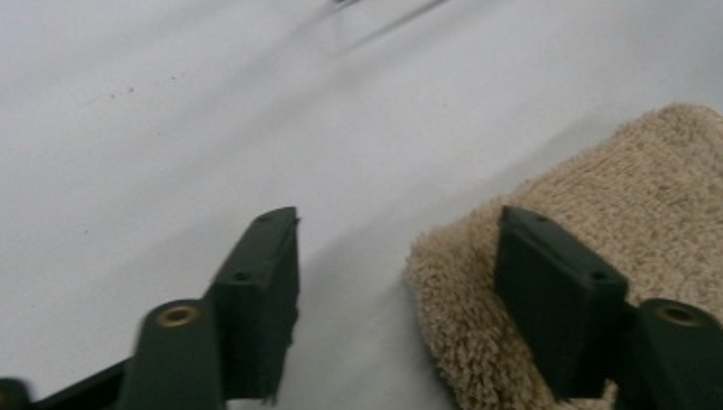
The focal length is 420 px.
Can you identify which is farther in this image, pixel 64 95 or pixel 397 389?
pixel 64 95

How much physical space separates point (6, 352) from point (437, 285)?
0.11 m

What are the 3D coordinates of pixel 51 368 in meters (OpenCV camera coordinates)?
(-0.081, 0.043, 0.107)

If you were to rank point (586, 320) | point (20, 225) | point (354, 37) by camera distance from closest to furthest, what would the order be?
point (586, 320)
point (20, 225)
point (354, 37)

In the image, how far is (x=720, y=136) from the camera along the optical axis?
5.61 inches

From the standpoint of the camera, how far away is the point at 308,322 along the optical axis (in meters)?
0.12

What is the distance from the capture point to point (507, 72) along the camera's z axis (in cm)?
17.2

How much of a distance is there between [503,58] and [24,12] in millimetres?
186

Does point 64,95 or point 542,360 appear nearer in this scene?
point 542,360

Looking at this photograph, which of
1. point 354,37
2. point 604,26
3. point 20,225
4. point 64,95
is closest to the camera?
point 20,225

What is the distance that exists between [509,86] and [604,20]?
68 millimetres

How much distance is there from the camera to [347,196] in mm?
139

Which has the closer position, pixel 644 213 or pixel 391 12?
pixel 644 213

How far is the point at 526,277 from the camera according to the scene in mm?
85

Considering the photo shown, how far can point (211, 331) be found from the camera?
0.06 m

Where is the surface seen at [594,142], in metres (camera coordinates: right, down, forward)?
(0.089, -0.024, 0.161)

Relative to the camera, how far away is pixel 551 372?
78mm

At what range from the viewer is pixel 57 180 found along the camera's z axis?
0.13m

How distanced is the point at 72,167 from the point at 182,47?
0.06 m

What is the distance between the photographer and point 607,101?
172 millimetres

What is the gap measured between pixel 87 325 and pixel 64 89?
84 mm

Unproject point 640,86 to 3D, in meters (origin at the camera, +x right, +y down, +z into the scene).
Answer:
(0.117, -0.050, 0.178)

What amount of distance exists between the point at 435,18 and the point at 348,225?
0.10 meters
